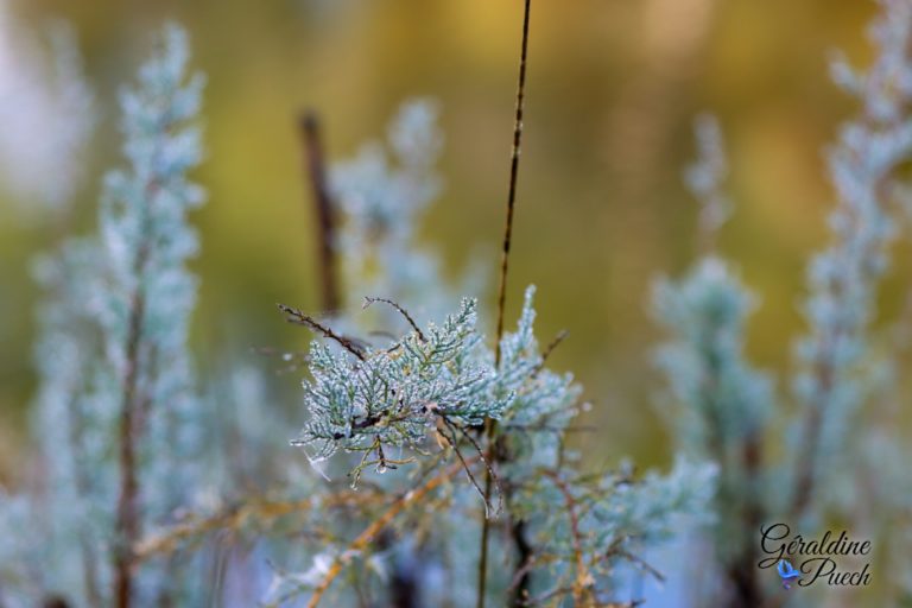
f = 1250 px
Question: I'm about to grab the frosted plant sprig at pixel (x=716, y=375). How wide is it? I need it in cm. Digits only.
Answer: 4.3

